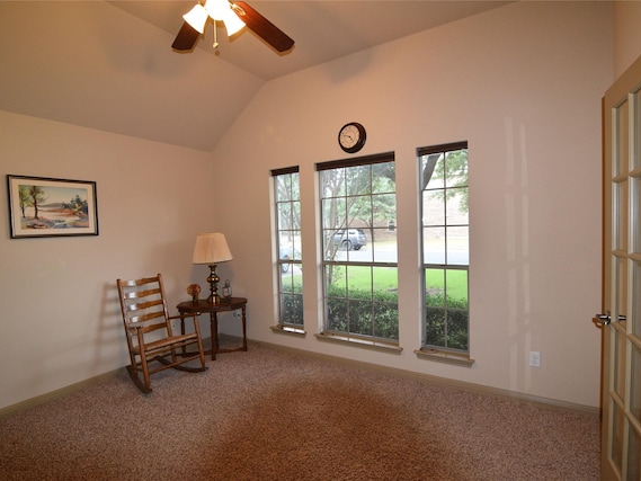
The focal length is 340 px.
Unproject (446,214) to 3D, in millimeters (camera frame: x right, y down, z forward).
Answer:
(1117, -229, 2981)

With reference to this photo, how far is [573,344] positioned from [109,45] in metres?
4.27

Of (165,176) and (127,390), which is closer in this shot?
(127,390)

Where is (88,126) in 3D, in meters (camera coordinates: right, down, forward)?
(-2.23, -1.09, 3.25)

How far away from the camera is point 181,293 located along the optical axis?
413cm

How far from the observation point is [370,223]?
342 cm

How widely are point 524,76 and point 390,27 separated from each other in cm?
114

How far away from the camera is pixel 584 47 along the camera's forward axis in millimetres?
2315

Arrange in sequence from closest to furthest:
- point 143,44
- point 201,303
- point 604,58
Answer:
point 604,58 → point 143,44 → point 201,303

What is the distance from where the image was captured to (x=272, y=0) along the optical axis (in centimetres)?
246

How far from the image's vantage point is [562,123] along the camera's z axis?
2412 mm

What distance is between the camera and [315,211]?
3651mm

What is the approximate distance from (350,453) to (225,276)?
2828 millimetres

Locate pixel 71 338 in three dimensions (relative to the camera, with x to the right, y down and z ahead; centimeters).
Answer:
(-231, 91, 314)

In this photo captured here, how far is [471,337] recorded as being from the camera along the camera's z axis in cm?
284

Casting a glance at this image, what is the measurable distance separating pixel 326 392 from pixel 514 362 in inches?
61.0

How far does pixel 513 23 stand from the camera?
254 centimetres

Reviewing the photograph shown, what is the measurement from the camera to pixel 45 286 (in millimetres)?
2963

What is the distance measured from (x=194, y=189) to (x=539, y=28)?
3.77 meters

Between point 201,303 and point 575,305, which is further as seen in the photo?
point 201,303

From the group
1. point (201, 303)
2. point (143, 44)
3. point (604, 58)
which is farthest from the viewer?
point (201, 303)

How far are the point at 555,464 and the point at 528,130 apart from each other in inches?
87.5

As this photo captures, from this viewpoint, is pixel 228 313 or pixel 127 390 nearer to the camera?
pixel 127 390
